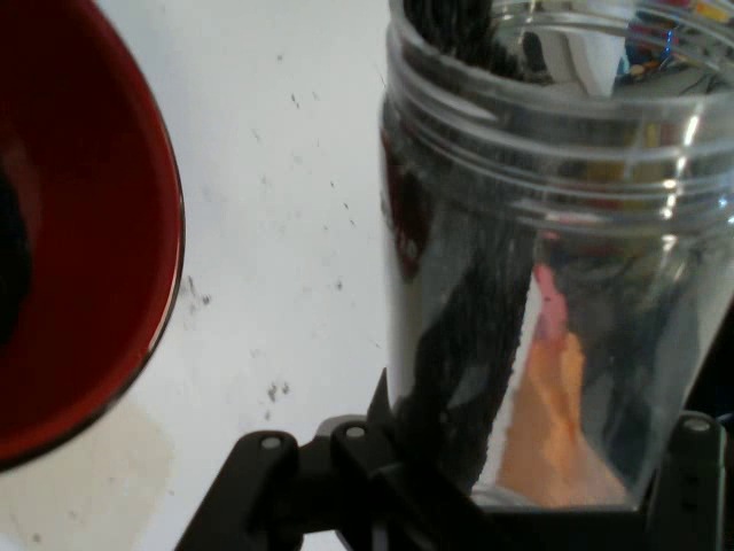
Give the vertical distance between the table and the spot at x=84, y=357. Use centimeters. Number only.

4.8

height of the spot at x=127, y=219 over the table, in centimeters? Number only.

4.5

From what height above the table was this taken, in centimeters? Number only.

23.6

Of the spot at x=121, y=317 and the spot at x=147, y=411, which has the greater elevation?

spot at x=121, y=317

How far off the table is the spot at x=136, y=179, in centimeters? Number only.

4.9

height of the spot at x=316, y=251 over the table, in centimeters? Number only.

0.0

